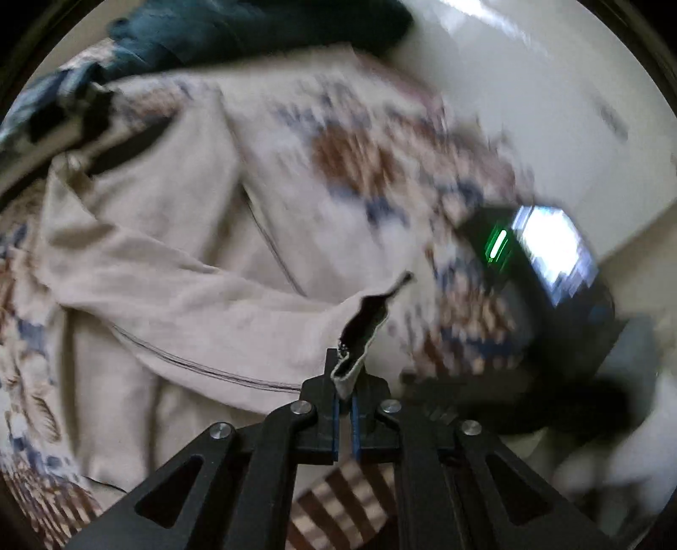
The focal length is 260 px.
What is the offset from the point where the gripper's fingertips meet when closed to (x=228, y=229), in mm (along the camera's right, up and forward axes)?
(-112, 91, 109)

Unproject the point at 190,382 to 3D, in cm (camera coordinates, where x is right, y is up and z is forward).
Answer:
(-10.0, -6.4, 14.3)

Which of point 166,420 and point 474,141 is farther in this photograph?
point 474,141

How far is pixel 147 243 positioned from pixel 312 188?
18.8 centimetres

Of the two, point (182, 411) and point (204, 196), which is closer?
point (182, 411)

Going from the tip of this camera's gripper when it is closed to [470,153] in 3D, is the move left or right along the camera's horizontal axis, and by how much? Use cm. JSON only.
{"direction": "right", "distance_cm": 27.3}

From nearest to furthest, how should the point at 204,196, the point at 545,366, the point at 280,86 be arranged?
the point at 545,366 < the point at 204,196 < the point at 280,86

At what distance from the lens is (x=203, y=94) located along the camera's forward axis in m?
0.301

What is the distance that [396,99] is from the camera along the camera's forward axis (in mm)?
452

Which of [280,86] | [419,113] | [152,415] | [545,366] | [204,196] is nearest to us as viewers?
[545,366]

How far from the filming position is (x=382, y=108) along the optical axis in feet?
1.347

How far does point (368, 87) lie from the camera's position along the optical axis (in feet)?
1.424

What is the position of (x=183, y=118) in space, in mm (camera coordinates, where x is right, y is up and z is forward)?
(-237, 251, 275)

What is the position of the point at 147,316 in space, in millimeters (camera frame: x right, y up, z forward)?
(-155, -25, 165)

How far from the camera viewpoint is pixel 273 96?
0.336 meters

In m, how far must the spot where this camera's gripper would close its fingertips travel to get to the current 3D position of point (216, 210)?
0.196

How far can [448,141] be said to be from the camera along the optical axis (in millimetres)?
438

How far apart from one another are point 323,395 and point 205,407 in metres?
0.160

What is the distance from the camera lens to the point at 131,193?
0.725 ft

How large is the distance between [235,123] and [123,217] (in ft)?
0.656

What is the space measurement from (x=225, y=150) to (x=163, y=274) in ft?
0.580

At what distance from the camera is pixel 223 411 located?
0.604 feet

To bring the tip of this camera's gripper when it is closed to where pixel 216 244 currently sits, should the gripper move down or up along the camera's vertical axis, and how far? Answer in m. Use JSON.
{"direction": "up", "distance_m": 0.074}

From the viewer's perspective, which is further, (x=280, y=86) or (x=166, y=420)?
(x=280, y=86)

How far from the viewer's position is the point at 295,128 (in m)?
0.318

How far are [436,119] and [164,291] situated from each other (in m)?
0.606

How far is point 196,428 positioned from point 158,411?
0.128 ft
